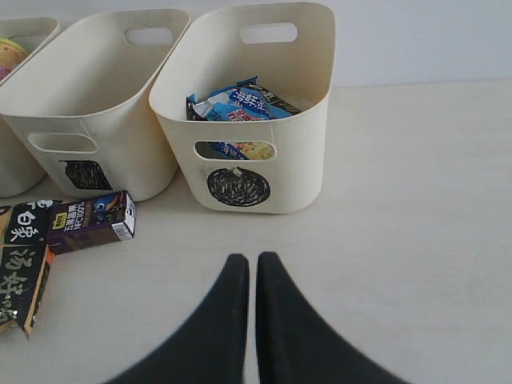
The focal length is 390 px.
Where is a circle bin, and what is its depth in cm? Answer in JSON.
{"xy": [75, 104], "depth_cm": 54.3}
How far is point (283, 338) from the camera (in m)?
0.07
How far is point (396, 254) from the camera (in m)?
0.39
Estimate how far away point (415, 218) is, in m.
0.42
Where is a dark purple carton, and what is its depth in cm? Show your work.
Location: (100, 220)
Edge pixels: (85, 199), (95, 245)
Span in the image = sqrt((95 - 85)^2 + (245 - 199)^2) = 47 px
True span ≈ 5.5 cm
Depth = focal length * true span / span in the image = 390 * 5.5 / 47 = 45.6 cm
